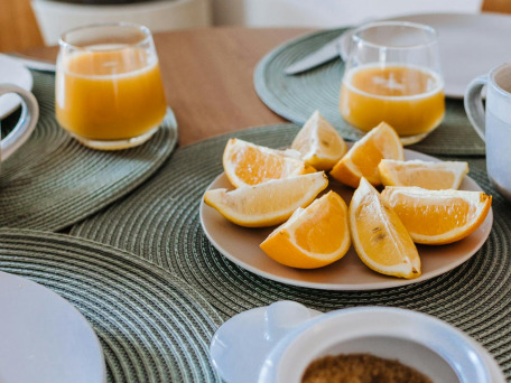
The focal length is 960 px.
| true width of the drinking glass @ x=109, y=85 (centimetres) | 8.4 |
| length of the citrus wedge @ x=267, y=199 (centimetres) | 7.8 |
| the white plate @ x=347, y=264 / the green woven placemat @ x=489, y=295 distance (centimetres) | 8.9 |
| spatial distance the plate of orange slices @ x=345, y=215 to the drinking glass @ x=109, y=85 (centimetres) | 24.5 |
